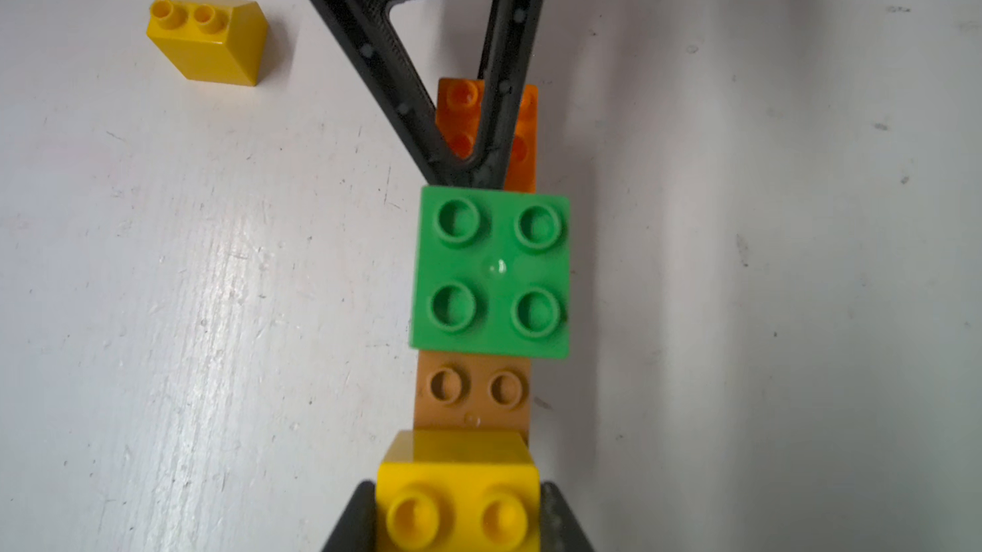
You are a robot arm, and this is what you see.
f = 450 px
**To get the green square brick at (x=492, y=260) onto the yellow brick at (x=457, y=481), is the required image direction down or up?**
down

**quick one: in the image, would the green square brick at (x=492, y=260) go down or up to get to the orange brick at (x=470, y=388)?**
down

**Looking at this image, is the green square brick at (x=492, y=260) too wide for a gripper whose fingers open to 1 cm? Yes or no?**
Yes.

